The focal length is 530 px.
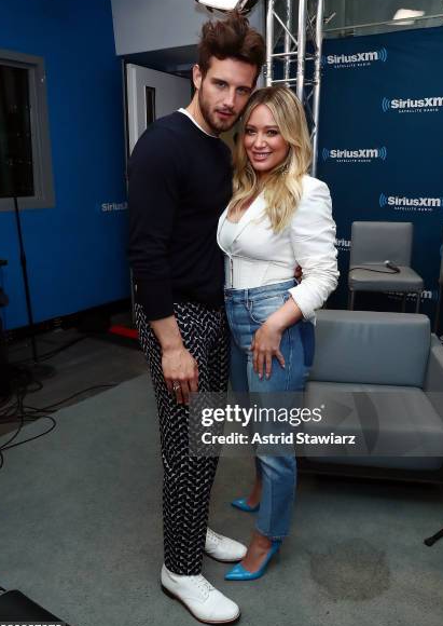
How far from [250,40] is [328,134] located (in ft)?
12.1

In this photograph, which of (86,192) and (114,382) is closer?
(114,382)

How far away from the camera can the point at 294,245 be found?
4.53 ft

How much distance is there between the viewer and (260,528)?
64.3 inches

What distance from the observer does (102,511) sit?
2068 millimetres

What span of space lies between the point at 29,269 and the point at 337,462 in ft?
10.3

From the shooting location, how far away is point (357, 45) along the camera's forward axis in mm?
4372

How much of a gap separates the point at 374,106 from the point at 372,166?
0.48m

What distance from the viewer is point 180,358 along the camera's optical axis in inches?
52.1

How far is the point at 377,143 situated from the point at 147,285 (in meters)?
3.80

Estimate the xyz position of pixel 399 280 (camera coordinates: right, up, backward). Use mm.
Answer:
(1259, 232, -3755)

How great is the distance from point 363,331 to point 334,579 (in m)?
1.02

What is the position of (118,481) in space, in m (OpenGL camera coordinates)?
(-0.44, -0.72, -2.27)

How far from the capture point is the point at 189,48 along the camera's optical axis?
438cm

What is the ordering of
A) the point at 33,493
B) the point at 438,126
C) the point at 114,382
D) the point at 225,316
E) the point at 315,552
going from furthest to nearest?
1. the point at 438,126
2. the point at 114,382
3. the point at 33,493
4. the point at 315,552
5. the point at 225,316

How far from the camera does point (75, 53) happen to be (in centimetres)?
438

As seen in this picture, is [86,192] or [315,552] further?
[86,192]

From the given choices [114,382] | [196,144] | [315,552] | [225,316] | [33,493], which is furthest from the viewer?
[114,382]

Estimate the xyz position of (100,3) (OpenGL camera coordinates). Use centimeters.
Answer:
(-102, 262, -452)

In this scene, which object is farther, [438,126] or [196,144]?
[438,126]

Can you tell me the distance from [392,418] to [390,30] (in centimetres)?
361

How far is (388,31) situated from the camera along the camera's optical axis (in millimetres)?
4269

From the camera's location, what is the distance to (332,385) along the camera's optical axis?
7.63 feet
